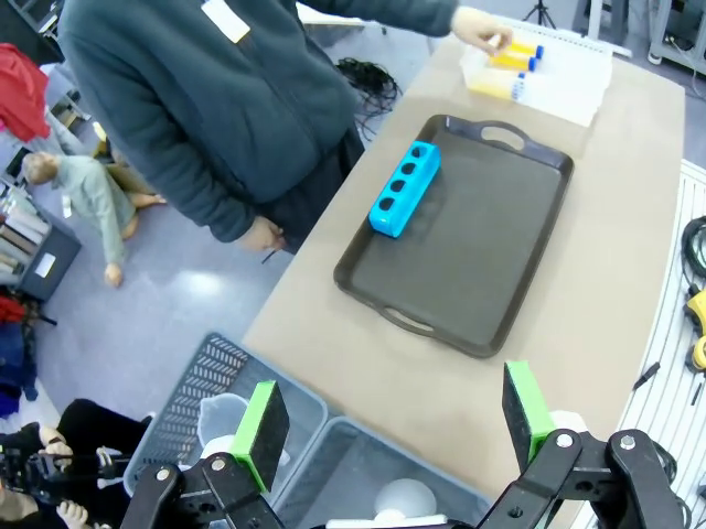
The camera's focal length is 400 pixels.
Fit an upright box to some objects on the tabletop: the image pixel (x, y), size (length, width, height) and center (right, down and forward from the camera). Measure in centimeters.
dark brown tray: [459, 274]; [42.4, 28.4, 1.7]; [18.8, -8.4, 64.4] cm

